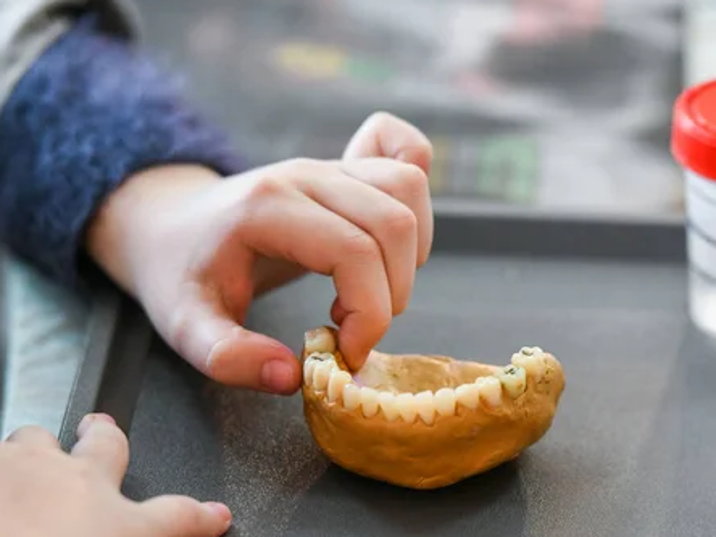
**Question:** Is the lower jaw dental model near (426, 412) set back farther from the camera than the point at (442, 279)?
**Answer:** no

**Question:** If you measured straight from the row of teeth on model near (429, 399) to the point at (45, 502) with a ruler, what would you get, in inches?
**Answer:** approx 4.4 in

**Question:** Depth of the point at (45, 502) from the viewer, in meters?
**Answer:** I'd say 0.548 m.

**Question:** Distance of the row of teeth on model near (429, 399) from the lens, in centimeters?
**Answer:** Somewhere near 57.5 cm.

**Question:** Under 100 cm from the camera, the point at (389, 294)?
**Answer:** yes

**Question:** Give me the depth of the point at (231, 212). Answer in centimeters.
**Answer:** Roughly 63.0 cm from the viewpoint.

